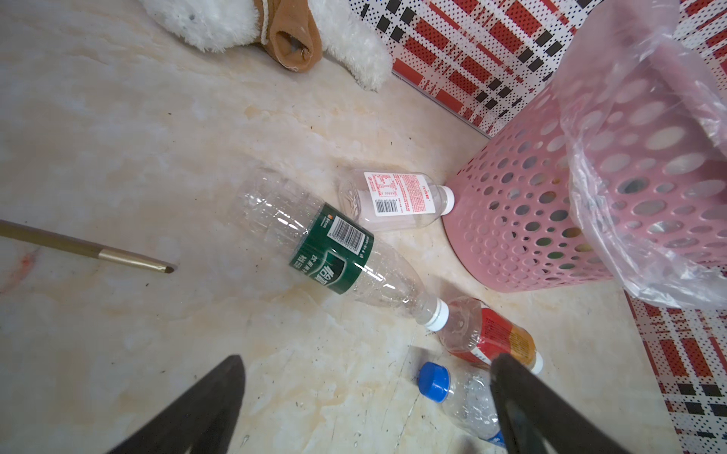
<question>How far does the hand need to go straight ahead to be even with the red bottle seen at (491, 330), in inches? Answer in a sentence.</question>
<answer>The approach depth from the fingertips to the red bottle seen at (491, 330) is about 5.1 in.</answer>
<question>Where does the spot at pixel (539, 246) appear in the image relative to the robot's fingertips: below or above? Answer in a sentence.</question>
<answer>In the image, the spot at pixel (539, 246) is above the robot's fingertips.</answer>
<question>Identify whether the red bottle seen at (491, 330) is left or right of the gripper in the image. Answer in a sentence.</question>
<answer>Relative to the gripper, the red bottle seen at (491, 330) is on the right.</answer>
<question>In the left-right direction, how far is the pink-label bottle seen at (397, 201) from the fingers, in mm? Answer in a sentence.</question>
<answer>For the fingers to line up with the pink-label bottle seen at (397, 201), the hand should shift 35 mm right.</answer>
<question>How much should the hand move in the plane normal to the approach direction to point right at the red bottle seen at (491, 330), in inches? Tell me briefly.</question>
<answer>Move the gripper 5.1 in right and 5.0 in down.</answer>
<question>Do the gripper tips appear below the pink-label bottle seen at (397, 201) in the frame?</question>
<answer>Yes.</answer>
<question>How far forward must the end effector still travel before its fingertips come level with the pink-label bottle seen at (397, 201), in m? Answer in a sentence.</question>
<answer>The axial distance from the jaws to the pink-label bottle seen at (397, 201) is 0.206 m.</answer>
